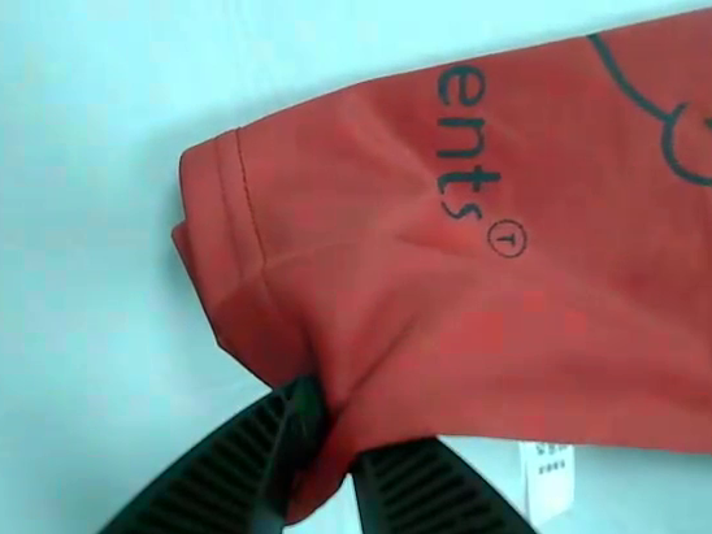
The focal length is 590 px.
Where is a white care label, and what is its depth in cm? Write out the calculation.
Pixel: (546, 472)
Edge pixels: (524, 483), (573, 483)
Size in pixels = 573 - 524 = 49 px
Real size ≈ 1.7 cm
Depth = focal length * real size / size in pixels = 590 * 1.7 / 49 = 20.5 cm
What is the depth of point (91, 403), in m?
0.20
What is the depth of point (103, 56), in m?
0.16
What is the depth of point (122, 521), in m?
0.09
